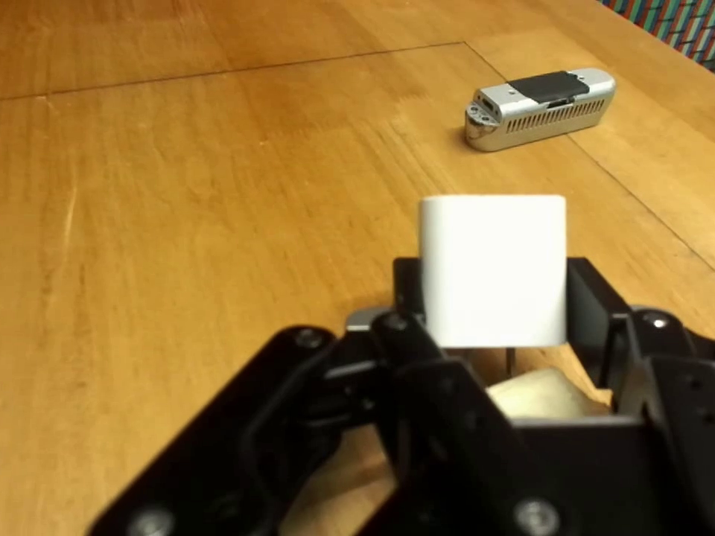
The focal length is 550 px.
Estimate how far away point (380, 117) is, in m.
0.289
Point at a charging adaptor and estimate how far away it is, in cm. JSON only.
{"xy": [494, 272], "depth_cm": 15.0}
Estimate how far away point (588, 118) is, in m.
0.292
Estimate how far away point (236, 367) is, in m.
0.175
